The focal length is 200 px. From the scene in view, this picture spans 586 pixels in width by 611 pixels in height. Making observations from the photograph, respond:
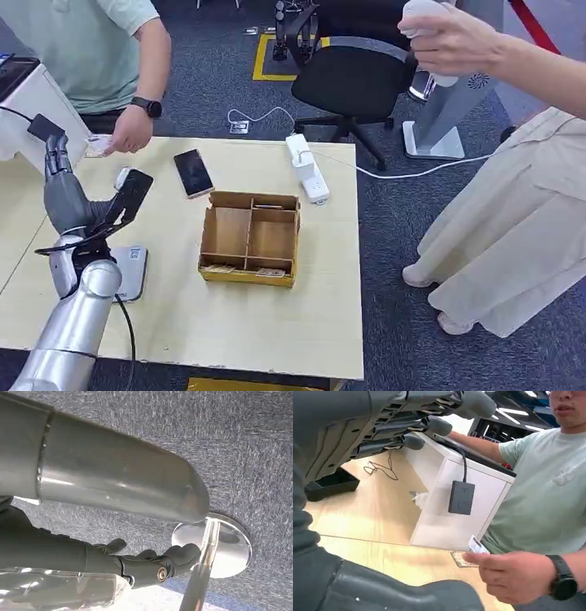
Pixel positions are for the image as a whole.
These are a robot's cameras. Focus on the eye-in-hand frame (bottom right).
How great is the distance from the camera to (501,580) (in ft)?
0.976

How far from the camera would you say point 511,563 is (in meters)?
0.290

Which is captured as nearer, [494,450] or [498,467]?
[498,467]

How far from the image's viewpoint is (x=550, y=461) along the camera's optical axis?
600mm

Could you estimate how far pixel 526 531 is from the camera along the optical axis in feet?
2.095

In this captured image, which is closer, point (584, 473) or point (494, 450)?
point (584, 473)

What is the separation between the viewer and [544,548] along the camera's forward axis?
2.040 ft

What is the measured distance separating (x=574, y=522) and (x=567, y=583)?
326mm

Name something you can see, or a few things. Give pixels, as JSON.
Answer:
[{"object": "small black square sensor", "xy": [460, 497]}, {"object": "small white card", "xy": [476, 544]}]

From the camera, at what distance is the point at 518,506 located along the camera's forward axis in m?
0.660

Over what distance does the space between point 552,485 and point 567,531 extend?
143 millimetres

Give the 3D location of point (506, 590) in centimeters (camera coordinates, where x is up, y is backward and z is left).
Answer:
(-13.7, -29.9, -10.4)

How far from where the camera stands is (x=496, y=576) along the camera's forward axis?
300 millimetres

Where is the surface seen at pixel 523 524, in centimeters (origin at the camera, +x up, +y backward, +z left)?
(-7.7, -64.2, -27.7)

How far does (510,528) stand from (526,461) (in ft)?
0.787

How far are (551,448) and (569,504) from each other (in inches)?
7.50

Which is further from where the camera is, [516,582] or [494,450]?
[494,450]

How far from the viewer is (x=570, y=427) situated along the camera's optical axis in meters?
0.569
